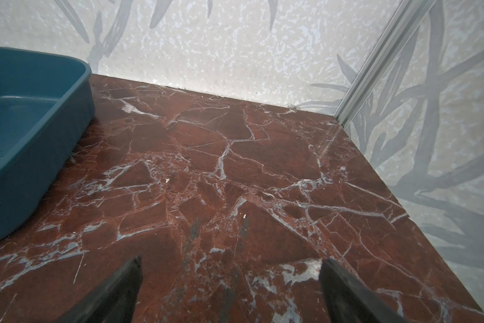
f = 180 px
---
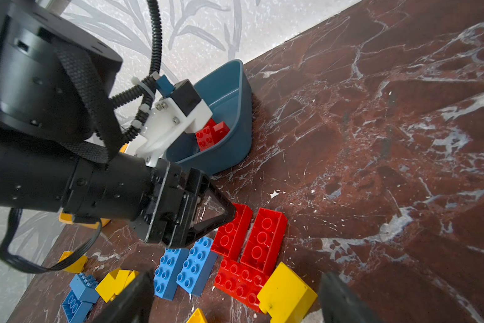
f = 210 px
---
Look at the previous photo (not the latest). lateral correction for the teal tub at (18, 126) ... 26.9cm to the left
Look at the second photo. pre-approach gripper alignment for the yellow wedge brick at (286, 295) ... 4.8cm to the right, 9.4cm down
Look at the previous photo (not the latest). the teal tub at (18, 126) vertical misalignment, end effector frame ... 2.2cm up
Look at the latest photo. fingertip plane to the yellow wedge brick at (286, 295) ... 5.3cm
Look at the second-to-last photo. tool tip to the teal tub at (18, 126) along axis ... 17.2cm
